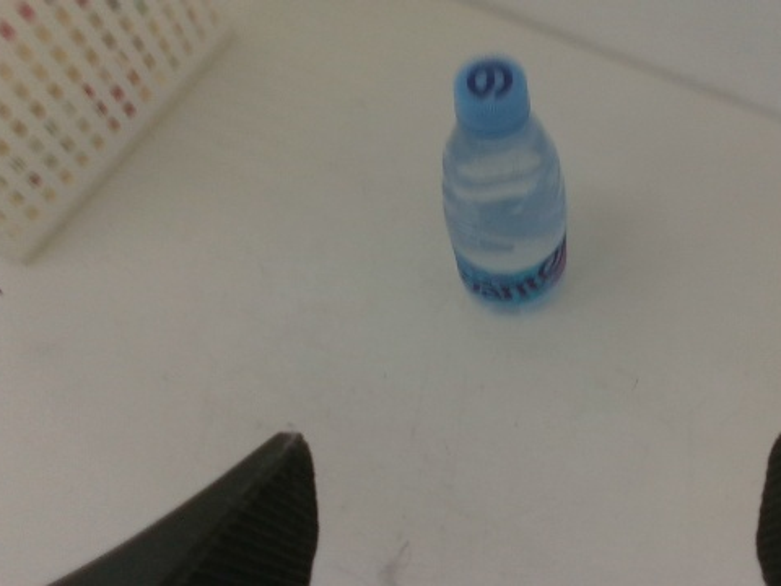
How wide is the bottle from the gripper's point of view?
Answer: 56 mm
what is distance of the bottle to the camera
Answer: 320 mm
